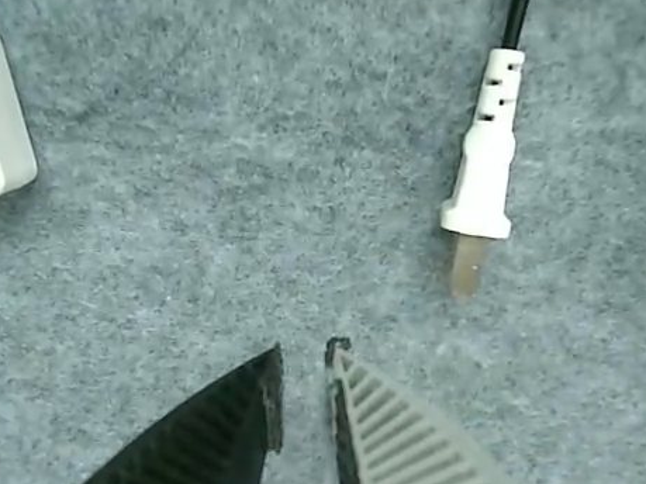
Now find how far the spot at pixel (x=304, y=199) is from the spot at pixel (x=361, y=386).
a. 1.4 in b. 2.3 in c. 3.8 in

b.

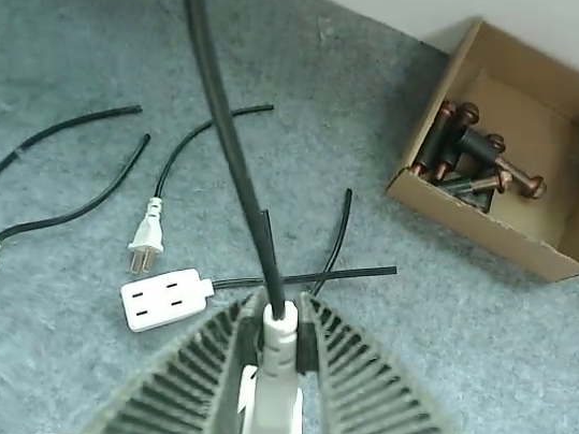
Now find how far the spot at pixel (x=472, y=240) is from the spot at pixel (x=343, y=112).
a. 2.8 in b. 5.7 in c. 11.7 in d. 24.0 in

b.

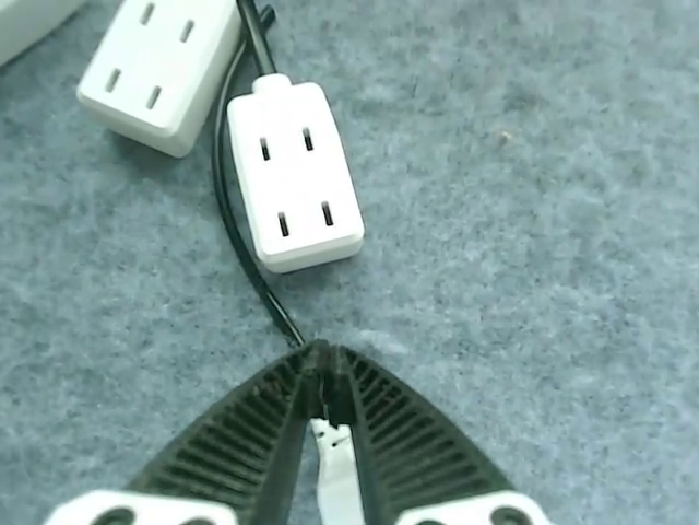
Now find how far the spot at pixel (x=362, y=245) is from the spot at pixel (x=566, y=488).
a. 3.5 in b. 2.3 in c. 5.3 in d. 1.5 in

a.

